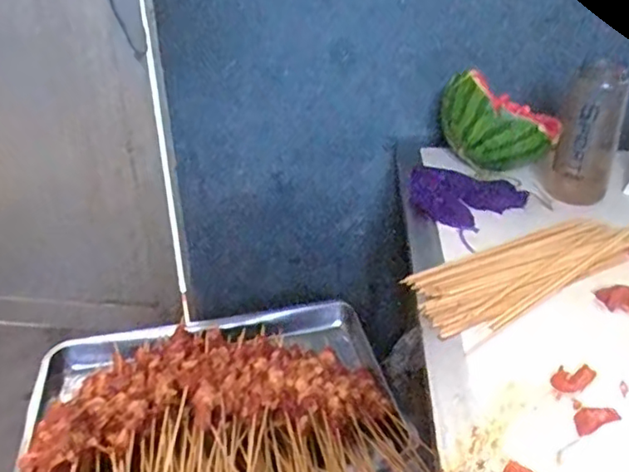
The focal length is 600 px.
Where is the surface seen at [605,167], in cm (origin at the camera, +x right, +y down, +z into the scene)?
(38.3, -9.0, 79.5)

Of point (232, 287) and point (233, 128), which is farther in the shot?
point (232, 287)

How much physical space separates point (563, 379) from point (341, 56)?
657 mm

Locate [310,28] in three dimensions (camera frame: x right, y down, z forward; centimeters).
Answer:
(-0.7, -33.8, 98.1)

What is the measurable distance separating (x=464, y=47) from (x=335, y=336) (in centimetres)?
50.2

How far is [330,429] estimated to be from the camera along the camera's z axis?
2.340 ft

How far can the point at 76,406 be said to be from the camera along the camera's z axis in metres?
0.725

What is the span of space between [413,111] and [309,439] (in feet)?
1.913

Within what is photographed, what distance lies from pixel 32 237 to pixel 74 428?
2.704 feet

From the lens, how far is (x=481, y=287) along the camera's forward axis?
0.649 m

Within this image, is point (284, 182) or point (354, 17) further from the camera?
point (284, 182)

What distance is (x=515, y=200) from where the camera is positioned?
0.814 metres

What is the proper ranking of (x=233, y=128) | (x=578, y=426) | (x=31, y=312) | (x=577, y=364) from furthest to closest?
(x=31, y=312)
(x=233, y=128)
(x=577, y=364)
(x=578, y=426)

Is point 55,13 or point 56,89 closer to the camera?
point 55,13

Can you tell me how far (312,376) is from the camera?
0.761 meters

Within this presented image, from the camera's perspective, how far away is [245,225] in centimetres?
115.1

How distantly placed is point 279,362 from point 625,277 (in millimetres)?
417

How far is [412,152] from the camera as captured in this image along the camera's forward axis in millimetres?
1049

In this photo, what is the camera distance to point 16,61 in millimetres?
1240

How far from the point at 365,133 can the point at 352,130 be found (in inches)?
0.89

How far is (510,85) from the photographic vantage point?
95.7 cm

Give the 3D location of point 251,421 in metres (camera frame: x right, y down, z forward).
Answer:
(-0.073, 0.215, 0.697)

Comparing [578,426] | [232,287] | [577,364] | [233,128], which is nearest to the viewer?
[578,426]
